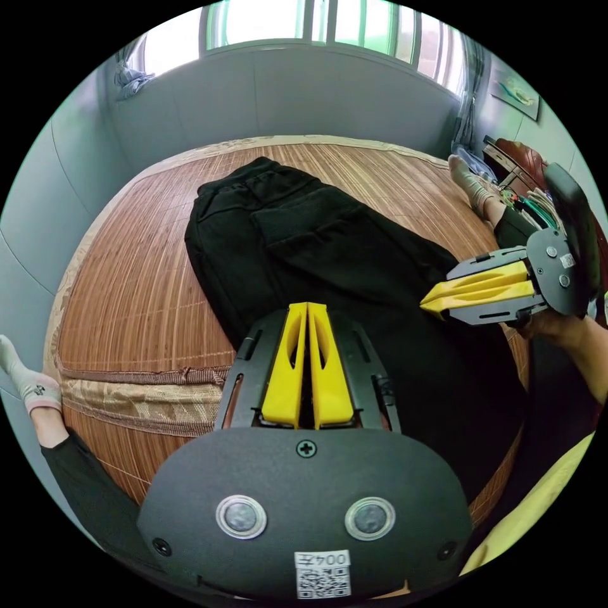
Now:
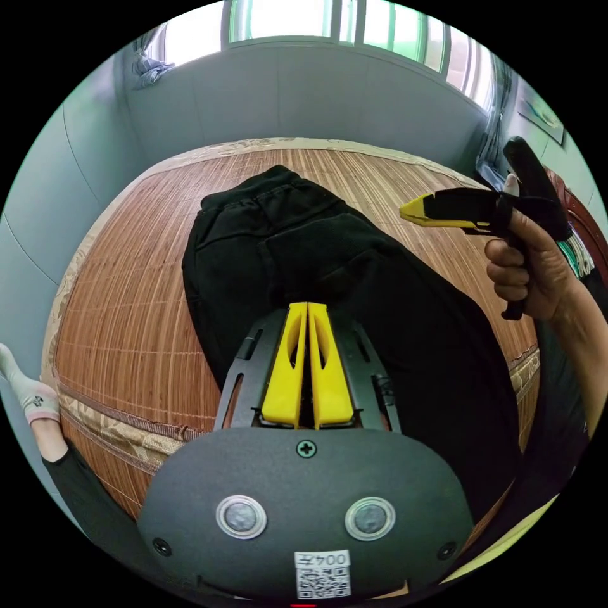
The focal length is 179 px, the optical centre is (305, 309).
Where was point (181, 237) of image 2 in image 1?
[180, 221]
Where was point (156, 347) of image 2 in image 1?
[162, 306]
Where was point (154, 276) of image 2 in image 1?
[158, 253]
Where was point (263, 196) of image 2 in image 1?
[250, 181]
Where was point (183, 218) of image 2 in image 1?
[180, 207]
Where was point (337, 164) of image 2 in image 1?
[313, 155]
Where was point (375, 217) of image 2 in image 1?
[348, 192]
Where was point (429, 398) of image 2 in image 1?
[408, 316]
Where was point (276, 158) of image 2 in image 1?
[258, 153]
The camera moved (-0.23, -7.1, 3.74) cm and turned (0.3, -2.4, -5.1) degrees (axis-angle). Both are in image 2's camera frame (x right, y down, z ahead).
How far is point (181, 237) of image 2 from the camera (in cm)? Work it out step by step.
In image 1: (180, 221)
Lens distortion: too large to triangulate
Depth: about 26.7 cm
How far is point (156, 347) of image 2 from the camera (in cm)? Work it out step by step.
In image 1: (162, 306)
Lens distortion: too large to triangulate
Depth: about 18.2 cm
